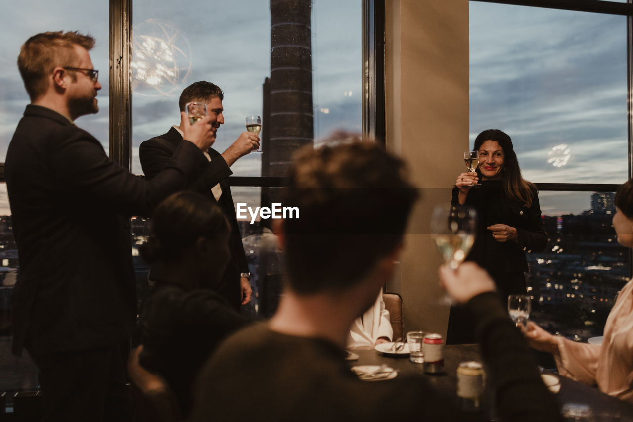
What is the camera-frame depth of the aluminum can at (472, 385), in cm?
121.2
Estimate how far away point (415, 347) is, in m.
1.64
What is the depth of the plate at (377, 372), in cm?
141.3
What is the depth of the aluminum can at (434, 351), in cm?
149.7
